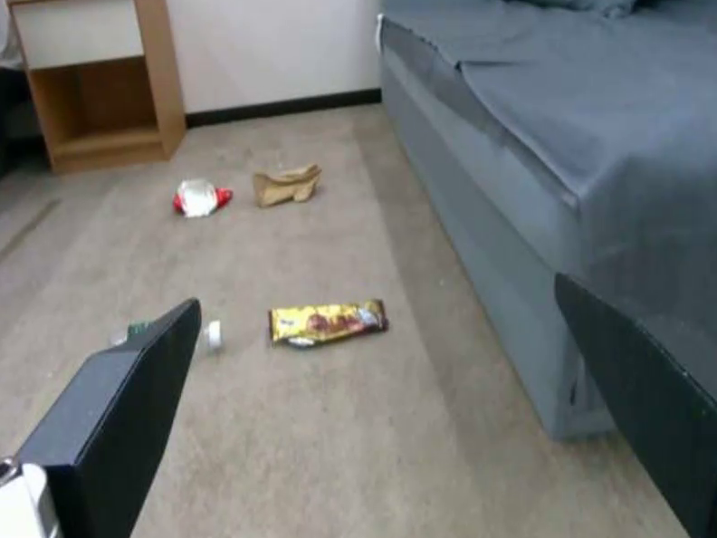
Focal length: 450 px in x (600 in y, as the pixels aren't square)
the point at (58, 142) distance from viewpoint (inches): 59
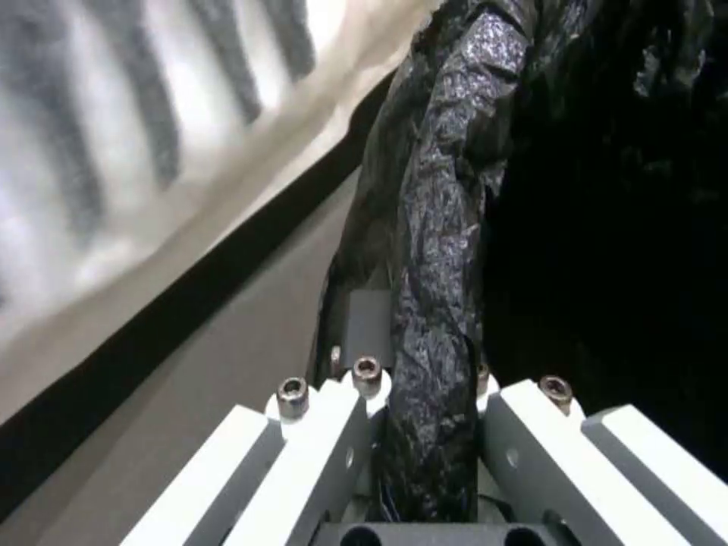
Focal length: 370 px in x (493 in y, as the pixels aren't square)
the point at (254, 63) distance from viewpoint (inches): 10
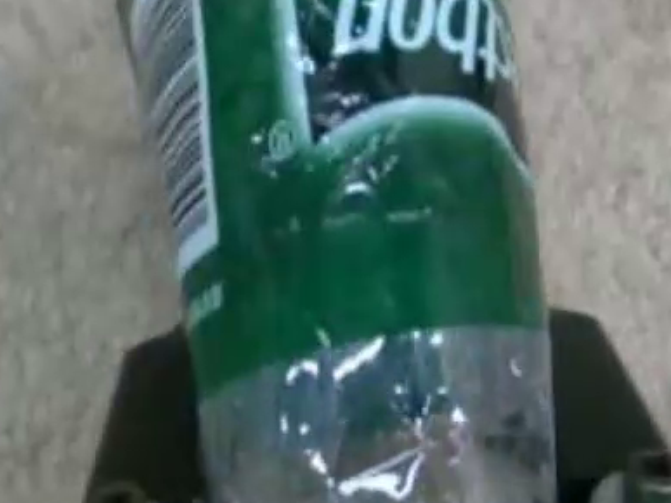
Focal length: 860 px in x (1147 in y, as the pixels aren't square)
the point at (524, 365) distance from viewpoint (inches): 4
